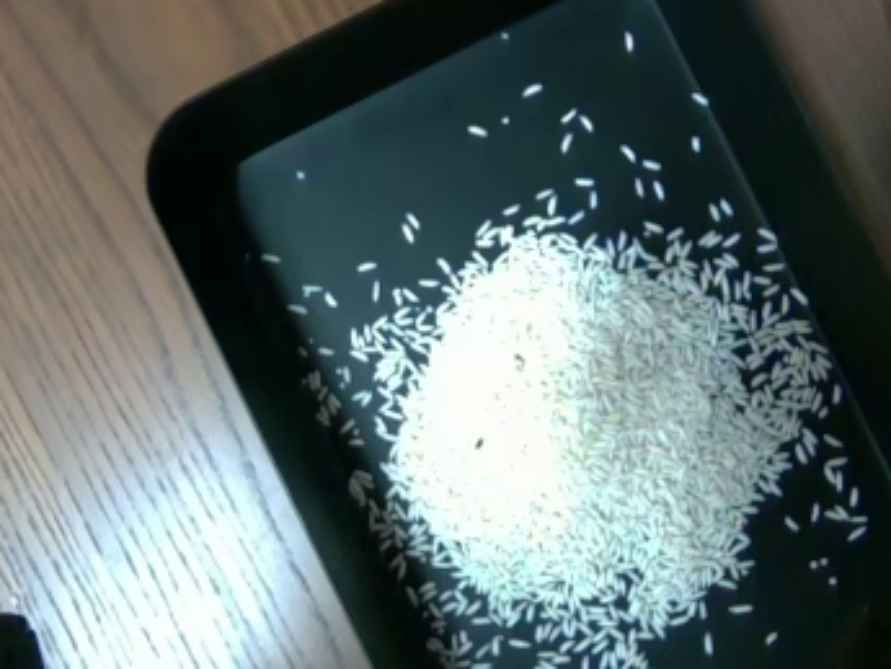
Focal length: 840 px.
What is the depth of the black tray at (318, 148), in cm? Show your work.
True size ≈ 19.7 cm
Edge pixels: (318, 548), (882, 274)
Size in pixels = √((882 − 318)² + (548 − 274)²) = 627 px
Depth = focal length × true size ÷ size in pixels = 840 × 19.7 ÷ 627 = 26.4 cm
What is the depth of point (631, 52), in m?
0.28
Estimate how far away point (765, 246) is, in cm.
27.9
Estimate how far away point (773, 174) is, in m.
0.27
